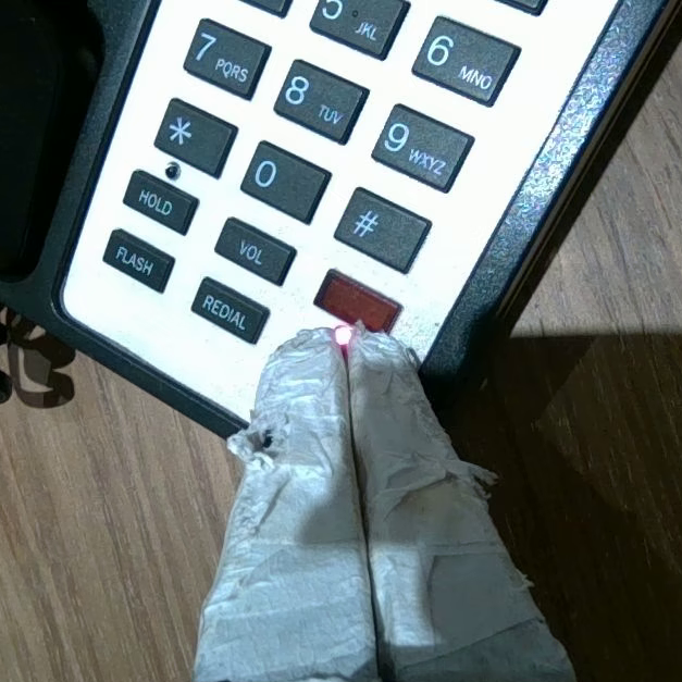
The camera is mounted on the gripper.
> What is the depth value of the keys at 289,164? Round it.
~0.13 meters
